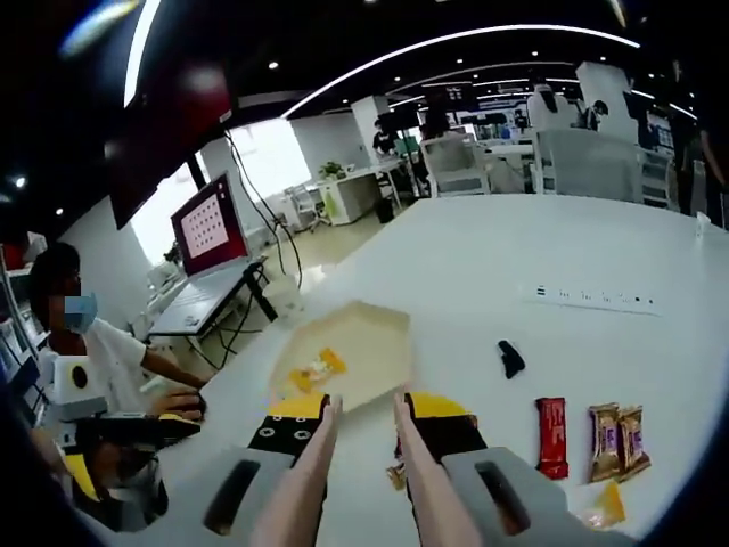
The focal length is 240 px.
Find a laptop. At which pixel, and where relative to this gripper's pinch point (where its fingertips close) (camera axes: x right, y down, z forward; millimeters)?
[211, 246], offset (-453, -154, 442)

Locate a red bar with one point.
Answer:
[551,438]

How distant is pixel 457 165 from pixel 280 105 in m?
4.43

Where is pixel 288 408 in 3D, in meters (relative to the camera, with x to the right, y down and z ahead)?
(-0.030, 0.048, 0.079)

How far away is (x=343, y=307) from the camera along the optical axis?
405 millimetres

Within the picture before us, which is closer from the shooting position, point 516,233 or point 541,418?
point 541,418

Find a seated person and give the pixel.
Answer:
[91, 348]

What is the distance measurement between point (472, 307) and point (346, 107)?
679.4 cm

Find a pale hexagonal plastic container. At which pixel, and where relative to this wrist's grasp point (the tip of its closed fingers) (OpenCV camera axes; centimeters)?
(347, 356), offset (-4.1, 5.4, 21.3)

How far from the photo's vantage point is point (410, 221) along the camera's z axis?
2.538ft

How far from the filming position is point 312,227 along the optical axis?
14.391ft

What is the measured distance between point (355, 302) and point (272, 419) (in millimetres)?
334

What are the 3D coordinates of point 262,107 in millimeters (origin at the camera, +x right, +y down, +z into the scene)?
(-2201, -3629, 3685)

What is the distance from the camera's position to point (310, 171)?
4994mm

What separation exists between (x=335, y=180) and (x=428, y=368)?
3791 millimetres

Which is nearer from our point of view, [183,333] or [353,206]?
[183,333]

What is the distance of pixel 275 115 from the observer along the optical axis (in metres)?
4.12

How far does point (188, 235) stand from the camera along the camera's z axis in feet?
1.92

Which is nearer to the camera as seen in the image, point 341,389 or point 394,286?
point 341,389

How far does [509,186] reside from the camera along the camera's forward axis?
1.99m

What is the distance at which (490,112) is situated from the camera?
13.325 ft

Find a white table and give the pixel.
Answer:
(594, 274)
